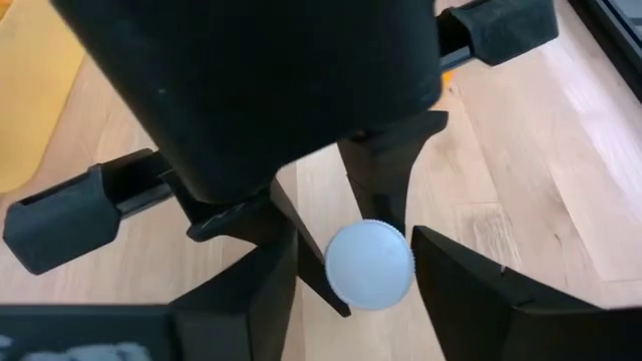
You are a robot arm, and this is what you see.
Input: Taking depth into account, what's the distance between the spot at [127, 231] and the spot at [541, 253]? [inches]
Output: 10.3
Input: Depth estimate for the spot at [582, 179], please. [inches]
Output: 9.3
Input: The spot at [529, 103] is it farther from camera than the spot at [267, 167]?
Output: yes
